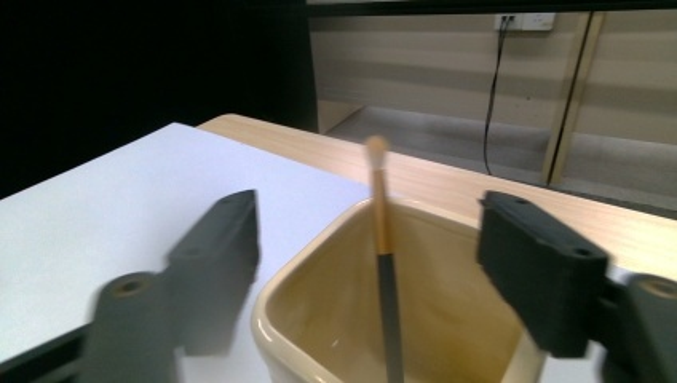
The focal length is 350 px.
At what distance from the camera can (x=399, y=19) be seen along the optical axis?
4.406ft

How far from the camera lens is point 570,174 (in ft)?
4.430

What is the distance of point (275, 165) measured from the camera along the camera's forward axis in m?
0.419

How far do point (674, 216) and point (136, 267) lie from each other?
1.529m

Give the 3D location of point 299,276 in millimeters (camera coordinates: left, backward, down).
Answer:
(14, -129, 32)

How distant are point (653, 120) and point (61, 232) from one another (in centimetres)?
145.5

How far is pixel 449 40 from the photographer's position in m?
1.268

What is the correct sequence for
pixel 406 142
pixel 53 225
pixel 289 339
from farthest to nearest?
pixel 406 142 > pixel 53 225 > pixel 289 339

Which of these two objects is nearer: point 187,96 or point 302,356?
point 302,356

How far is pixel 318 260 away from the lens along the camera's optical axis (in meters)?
0.137

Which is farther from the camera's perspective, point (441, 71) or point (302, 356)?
point (441, 71)

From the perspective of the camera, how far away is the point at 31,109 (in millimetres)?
758

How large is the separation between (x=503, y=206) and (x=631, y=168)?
63.90 inches

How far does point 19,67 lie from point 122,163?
492mm

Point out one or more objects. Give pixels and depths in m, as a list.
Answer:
- cup (278, 307): 0.121 m
- thin brush (382, 232): 0.145 m

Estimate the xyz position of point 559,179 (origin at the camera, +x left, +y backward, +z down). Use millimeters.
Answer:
(-857, -1332, -42)

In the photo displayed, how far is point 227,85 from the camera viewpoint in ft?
3.708

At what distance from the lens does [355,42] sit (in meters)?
1.513
